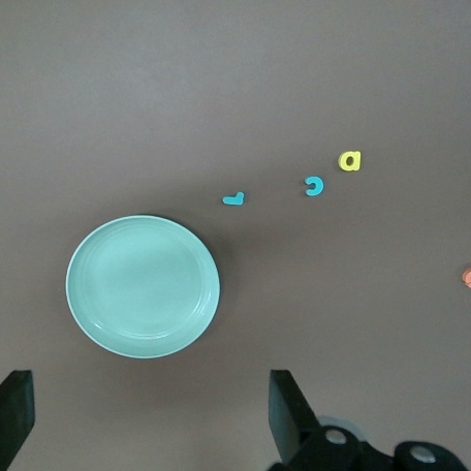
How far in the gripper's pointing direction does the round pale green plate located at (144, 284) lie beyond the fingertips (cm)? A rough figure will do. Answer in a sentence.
For the fingertips to be even with the round pale green plate located at (144, 284), the arm must advance 37 cm.

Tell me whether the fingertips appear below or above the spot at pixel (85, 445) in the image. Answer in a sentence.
The fingertips appear above the spot at pixel (85, 445) in the image.

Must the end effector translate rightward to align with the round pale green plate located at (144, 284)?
no

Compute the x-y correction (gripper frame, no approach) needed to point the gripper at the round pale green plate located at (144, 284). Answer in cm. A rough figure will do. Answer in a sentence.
Aligning the claw with the round pale green plate located at (144, 284) in the gripper's frame takes 4 cm left and 5 cm down.

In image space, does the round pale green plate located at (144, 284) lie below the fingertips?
No.

